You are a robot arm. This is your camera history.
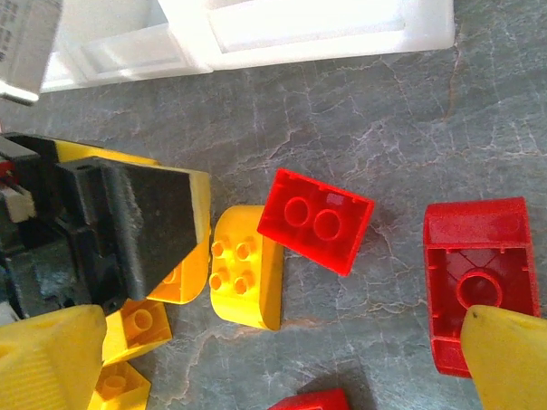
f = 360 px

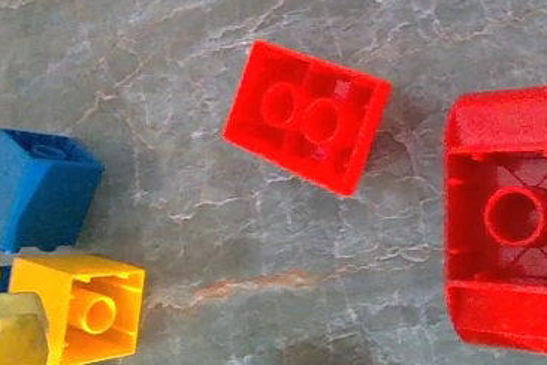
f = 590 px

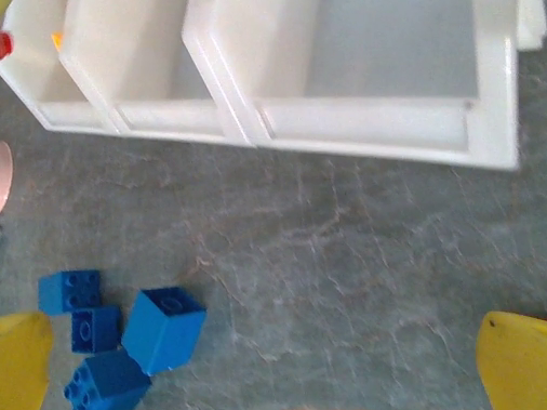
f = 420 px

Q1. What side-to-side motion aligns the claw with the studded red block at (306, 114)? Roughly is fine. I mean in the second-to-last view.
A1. Left: 1 cm

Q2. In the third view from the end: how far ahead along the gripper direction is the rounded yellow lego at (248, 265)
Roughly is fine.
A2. About 7 cm

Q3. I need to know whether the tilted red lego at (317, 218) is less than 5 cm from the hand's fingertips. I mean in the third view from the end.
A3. No

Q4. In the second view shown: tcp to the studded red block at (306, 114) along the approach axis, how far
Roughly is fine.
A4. About 8 cm

